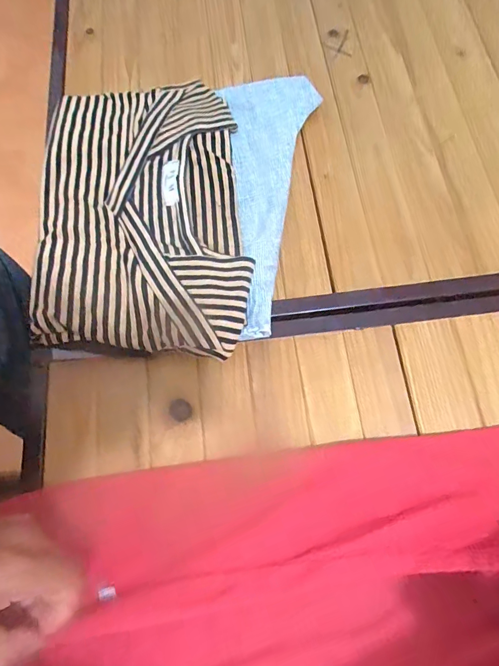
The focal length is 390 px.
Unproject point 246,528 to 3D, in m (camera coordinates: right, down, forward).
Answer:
(-0.002, 0.164, 0.328)

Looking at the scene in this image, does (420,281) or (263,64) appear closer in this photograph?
(420,281)

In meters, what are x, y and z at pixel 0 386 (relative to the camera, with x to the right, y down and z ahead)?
(-0.274, 0.058, 0.429)

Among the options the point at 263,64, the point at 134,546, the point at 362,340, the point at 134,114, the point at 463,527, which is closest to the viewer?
the point at 463,527

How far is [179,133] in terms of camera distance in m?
0.44

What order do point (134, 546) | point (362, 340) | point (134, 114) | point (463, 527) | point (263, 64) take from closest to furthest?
point (463, 527)
point (134, 546)
point (362, 340)
point (134, 114)
point (263, 64)

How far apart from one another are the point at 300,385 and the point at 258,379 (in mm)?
42

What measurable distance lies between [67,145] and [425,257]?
1.349 ft

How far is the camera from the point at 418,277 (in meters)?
0.41

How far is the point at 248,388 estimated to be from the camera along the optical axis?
383 mm

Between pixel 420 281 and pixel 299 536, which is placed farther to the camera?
pixel 420 281

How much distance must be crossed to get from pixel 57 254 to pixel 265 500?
30.6 centimetres

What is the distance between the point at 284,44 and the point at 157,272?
1.289 ft

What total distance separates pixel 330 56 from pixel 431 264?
1.055 ft

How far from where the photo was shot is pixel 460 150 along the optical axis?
469mm

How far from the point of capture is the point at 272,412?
378 mm

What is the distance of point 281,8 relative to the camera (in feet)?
1.79

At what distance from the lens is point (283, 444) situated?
0.37m

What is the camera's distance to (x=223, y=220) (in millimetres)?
405

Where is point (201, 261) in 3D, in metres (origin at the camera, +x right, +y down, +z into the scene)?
(-0.046, -0.069, 0.375)

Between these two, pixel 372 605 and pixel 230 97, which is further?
pixel 230 97

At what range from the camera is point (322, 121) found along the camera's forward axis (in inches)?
18.69

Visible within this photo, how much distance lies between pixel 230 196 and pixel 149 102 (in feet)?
0.54
